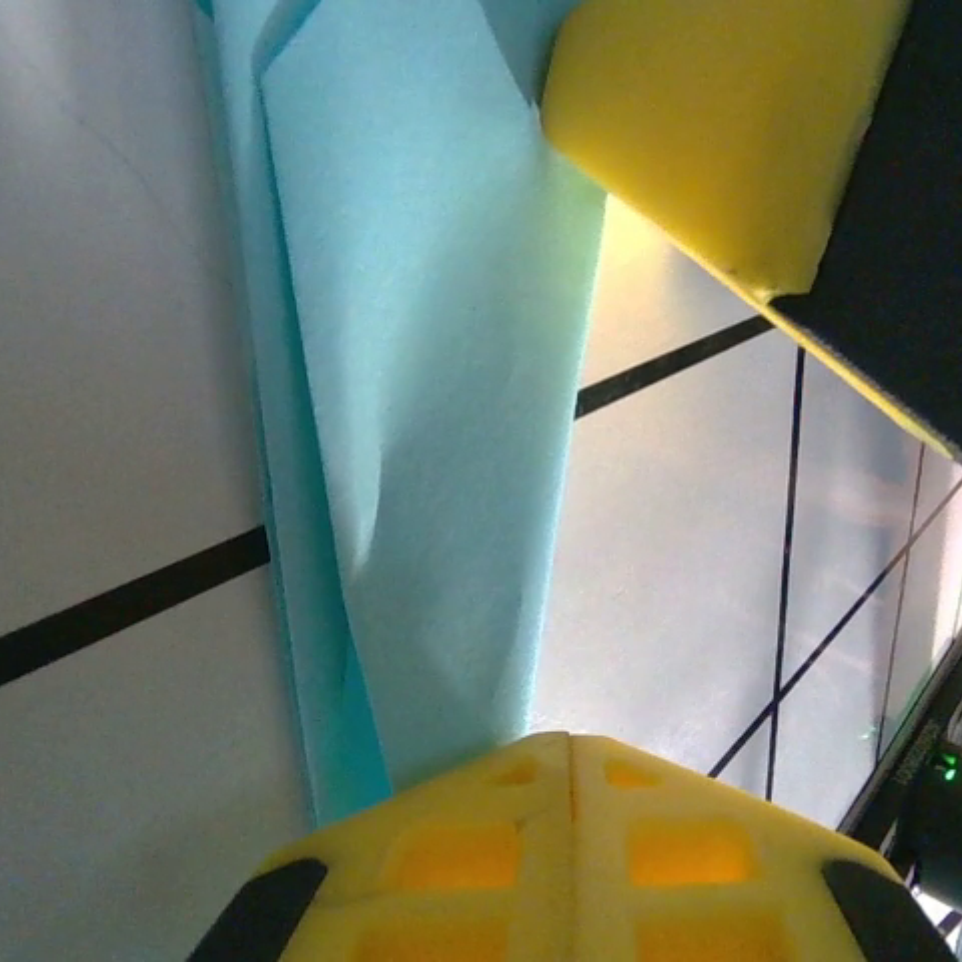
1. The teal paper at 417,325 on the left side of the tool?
yes
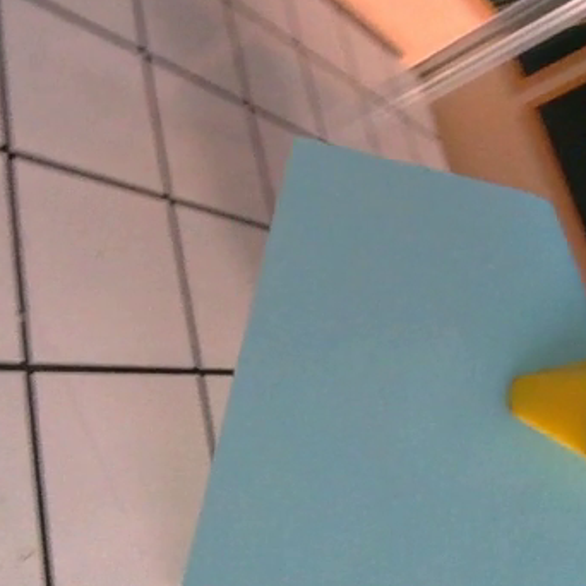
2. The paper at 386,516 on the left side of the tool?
no
